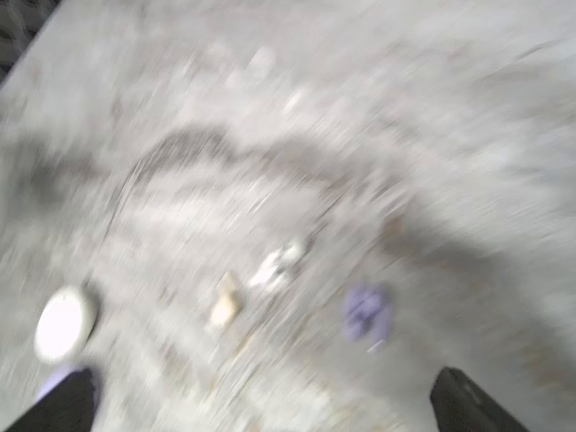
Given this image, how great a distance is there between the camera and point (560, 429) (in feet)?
0.629

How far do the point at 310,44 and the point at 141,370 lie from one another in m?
0.309

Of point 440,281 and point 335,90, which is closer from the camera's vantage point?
point 440,281

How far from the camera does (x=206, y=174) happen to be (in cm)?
32.4

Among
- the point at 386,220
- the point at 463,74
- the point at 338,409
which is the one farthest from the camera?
the point at 463,74

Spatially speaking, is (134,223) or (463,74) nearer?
(463,74)

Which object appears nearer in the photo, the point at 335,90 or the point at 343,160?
the point at 343,160

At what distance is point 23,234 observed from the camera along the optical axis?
0.369 meters

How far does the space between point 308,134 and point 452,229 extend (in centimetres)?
13.2

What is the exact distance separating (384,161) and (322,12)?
0.187 m

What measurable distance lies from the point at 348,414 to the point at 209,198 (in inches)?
7.30

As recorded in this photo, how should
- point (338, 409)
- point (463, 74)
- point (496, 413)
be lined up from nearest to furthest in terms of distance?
point (496, 413) → point (338, 409) → point (463, 74)

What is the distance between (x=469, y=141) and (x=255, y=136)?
17.2 centimetres

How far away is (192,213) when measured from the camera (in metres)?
0.312

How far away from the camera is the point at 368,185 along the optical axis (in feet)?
0.891

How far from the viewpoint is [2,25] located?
1.876 ft

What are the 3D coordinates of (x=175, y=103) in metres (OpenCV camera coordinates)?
(-0.125, -0.116, 0.378)

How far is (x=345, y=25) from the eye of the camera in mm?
344

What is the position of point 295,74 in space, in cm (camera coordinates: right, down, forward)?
(0.6, -12.9, 33.9)

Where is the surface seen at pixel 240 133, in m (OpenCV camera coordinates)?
(-0.046, -0.073, 0.331)

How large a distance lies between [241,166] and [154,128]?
0.125 metres

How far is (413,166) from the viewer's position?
0.267 m

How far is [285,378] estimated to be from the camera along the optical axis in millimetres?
237
